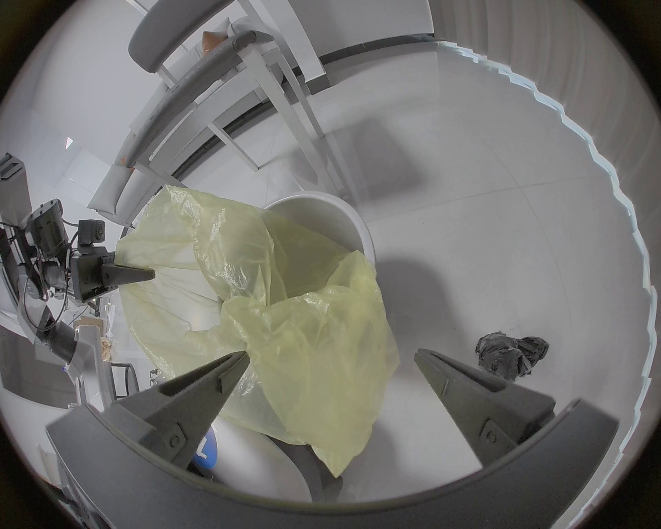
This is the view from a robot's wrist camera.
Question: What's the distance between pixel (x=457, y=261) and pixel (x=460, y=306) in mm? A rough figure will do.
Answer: 99 mm

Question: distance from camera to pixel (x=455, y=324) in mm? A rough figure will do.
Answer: 311 mm

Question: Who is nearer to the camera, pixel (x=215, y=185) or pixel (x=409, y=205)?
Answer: pixel (x=409, y=205)

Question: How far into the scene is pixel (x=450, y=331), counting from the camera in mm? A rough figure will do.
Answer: 311 mm

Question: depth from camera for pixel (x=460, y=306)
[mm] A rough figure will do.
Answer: 317 mm

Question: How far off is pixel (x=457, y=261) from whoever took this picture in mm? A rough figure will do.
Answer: 343 mm

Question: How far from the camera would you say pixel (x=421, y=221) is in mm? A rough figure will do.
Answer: 398 mm

